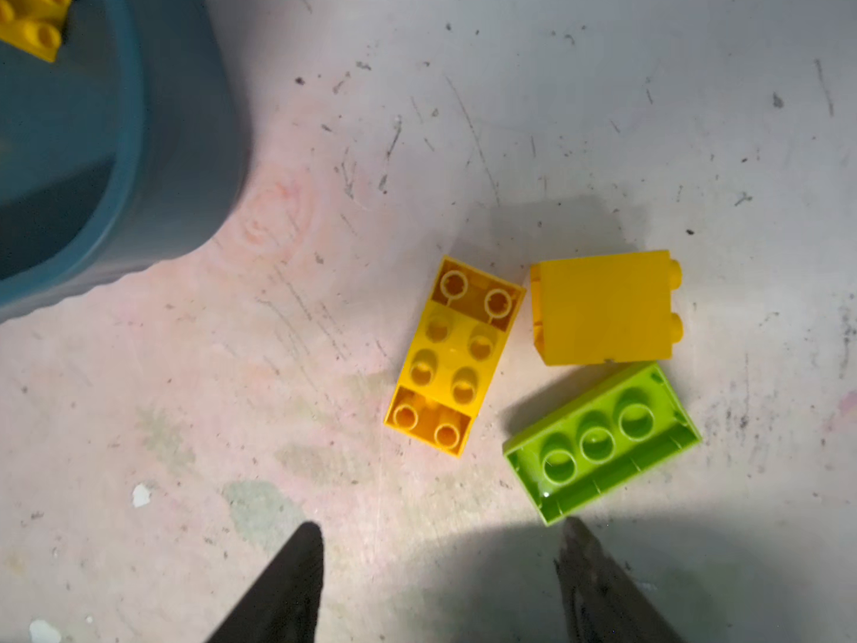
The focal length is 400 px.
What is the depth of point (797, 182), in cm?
14.1
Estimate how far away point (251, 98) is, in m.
0.16
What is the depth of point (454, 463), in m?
0.17
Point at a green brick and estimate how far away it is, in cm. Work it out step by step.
Location: (622, 425)
Endpoints: (524, 486), (676, 396)
Span in pixels = sqrt((676 - 524)^2 + (486 - 396)^2) = 177 px
Real span: about 6.4 cm
Depth = focal length * real span / span in pixels = 400 * 6.4 / 177 = 14.5 cm
